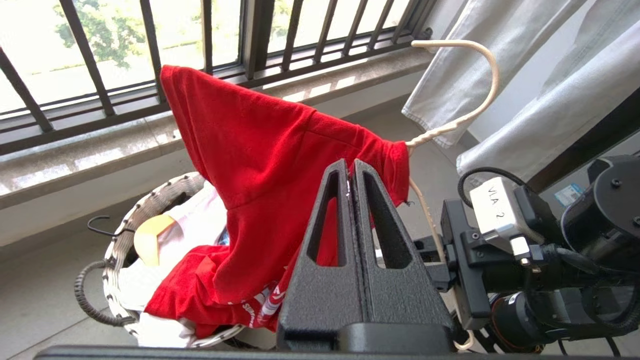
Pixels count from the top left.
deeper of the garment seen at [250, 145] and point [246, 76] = Point [246, 76].
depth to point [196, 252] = 656 mm.
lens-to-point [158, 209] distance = 737 mm.
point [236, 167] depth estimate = 336 mm.
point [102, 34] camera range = 687 mm.
